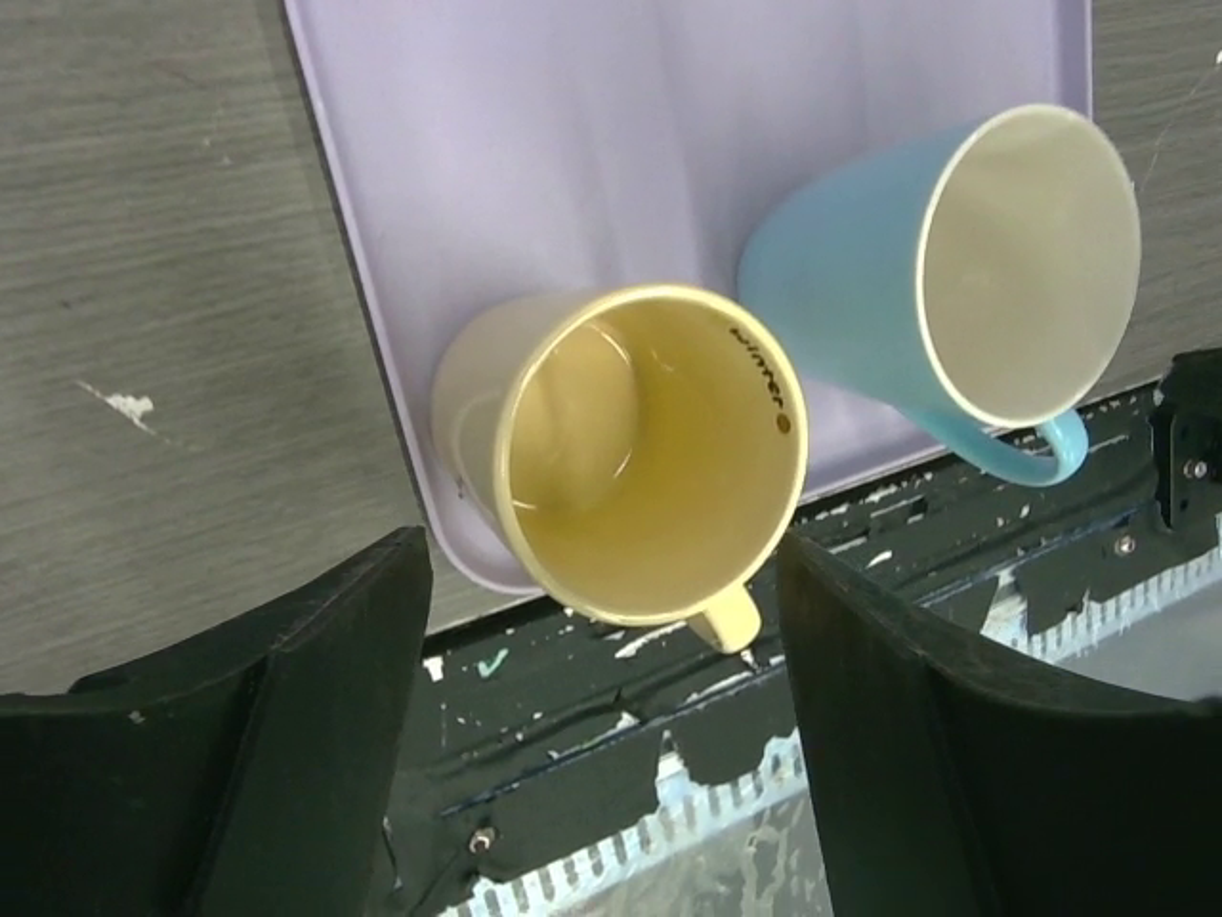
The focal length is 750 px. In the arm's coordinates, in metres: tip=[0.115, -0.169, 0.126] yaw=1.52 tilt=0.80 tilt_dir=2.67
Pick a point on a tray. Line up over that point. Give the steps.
Tray: at (524, 148)
Where the gripper would land: (471, 455)
Gap right in the picture ≈ 0.017 m
Gap up in the picture ≈ 0.100 m
Picture right, in the arm's axes = (cos(yaw), sin(yaw)) = (cos(1.52), sin(1.52)) = (0.051, 0.999)
Picture up, in the arm's axes = (-sin(yaw), cos(yaw)) = (-0.999, 0.051)
Move = gap right × picture right + gap up × picture up = 0.017 × (0.051, 0.999) + 0.100 × (-0.999, 0.051) = (-0.099, 0.022) m
New position = tip + move = (0.115, -0.169) + (-0.099, 0.022) = (0.016, -0.147) m
Distance to move = √((-0.099)² + 0.022²) = 0.101 m
Lined up before moving (within 0.02 m)? 0.101 ≥ 0.02, so no
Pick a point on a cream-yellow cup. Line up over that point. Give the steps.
Cream-yellow cup: at (621, 428)
Where the gripper would land: (471, 455)
Gap right in the picture ≈ 0.050 m
Gap up in the picture ≈ 0.009 m
Picture right, in the arm's axes = (cos(yaw), sin(yaw)) = (cos(1.52), sin(1.52)) = (0.051, 0.999)
Picture up, in the arm's axes = (-sin(yaw), cos(yaw)) = (-0.999, 0.051)
Move = gap right × picture right + gap up × picture up = 0.050 × (0.051, 0.999) + 0.009 × (-0.999, 0.051) = (-0.006, 0.050) m
New position = tip + move = (0.115, -0.169) + (-0.006, 0.050) = (0.109, -0.119) m
Distance to move = √((-0.006)² + 0.050²) = 0.050 m
Lined up before moving (within 0.02 m)? 0.050 ≥ 0.02, so no
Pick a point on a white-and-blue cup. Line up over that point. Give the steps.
White-and-blue cup: at (948, 277)
Where the gripper would land: (471, 455)
Gap right in the picture ≈ 0.155 m
Gap up in the picture ≈ 0.062 m
Picture right, in the arm's axes = (cos(yaw), sin(yaw)) = (cos(1.52), sin(1.52)) = (0.051, 0.999)
Picture up, in the arm's axes = (-sin(yaw), cos(yaw)) = (-0.999, 0.051)
Move = gap right × picture right + gap up × picture up = 0.155 × (0.051, 0.999) + 0.062 × (-0.999, 0.051) = (-0.054, 0.158) m
New position = tip + move = (0.115, -0.169) + (-0.054, 0.158) = (0.061, -0.011) m
Distance to move = √((-0.054)² + 0.158²) = 0.167 m
Lined up before moving (within 0.02 m)? 0.167 ≥ 0.02, so no
